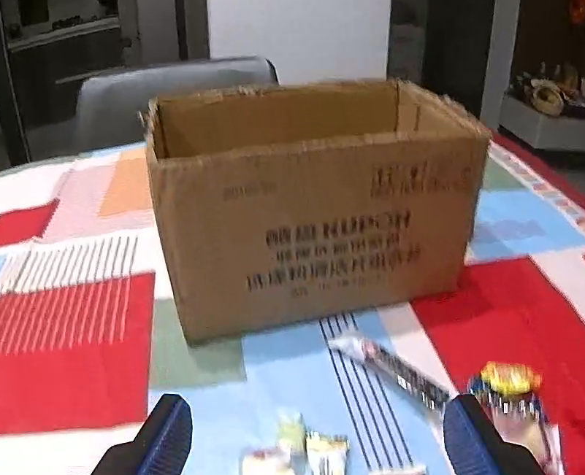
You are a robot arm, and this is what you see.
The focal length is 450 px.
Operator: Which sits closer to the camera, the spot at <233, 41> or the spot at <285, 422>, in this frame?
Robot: the spot at <285, 422>
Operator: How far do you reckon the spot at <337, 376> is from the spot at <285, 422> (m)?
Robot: 0.060 m
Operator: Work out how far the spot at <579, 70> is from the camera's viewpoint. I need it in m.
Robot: 2.273 m
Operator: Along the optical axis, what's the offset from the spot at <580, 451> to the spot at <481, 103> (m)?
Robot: 2.502 m
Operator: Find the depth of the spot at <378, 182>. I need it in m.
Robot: 0.288 m
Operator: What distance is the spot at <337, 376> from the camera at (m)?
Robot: 0.307 m
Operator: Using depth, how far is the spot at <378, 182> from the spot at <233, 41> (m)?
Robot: 1.241 m
